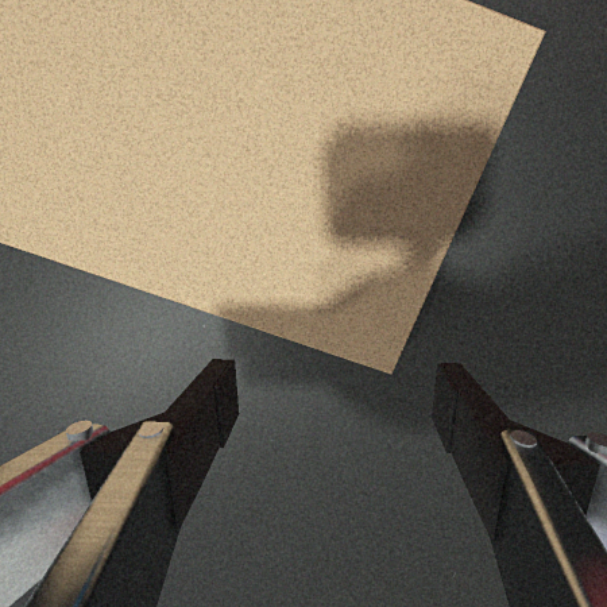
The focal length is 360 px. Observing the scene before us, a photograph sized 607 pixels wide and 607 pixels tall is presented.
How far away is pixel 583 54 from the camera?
13.2 cm

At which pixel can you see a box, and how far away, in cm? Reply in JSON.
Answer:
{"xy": [223, 118], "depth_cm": 13.4}

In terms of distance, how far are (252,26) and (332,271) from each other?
0.297ft

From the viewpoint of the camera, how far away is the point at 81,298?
0.186m

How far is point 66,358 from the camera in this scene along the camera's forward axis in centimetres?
19.8

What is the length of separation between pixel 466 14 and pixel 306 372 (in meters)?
0.159

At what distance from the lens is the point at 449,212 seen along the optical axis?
0.134 m

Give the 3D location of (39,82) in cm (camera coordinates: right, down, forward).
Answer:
(-9.7, -8.2, 13.8)

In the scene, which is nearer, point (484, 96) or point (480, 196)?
point (484, 96)

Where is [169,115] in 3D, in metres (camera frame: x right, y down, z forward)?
(-0.049, -0.070, 0.136)

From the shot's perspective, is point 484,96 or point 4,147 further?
point 4,147

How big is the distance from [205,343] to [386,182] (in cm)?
11.7

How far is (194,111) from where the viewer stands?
135 millimetres

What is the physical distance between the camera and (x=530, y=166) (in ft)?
0.476

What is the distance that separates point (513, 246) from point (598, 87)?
68 mm

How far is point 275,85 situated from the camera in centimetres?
12.9

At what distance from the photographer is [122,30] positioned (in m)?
0.130
